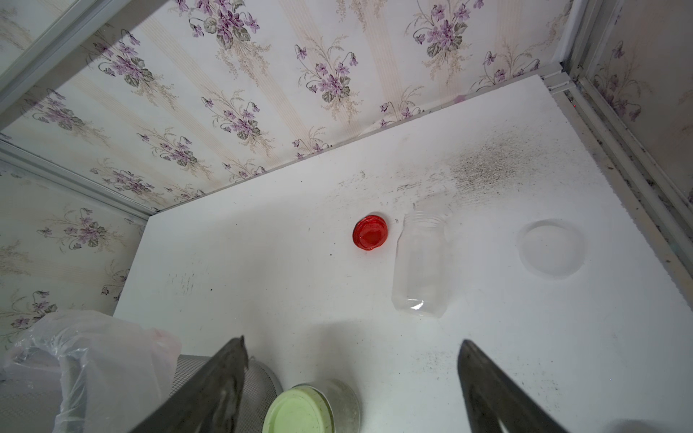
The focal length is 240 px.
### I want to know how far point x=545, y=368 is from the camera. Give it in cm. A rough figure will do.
28 centimeters.

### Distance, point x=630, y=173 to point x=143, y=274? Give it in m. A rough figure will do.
1.06 meters.

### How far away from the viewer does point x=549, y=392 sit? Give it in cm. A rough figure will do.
27 centimeters.

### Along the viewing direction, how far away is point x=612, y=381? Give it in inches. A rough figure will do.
10 inches.

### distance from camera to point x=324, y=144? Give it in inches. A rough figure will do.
24 inches.

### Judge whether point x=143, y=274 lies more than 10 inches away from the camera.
Yes.

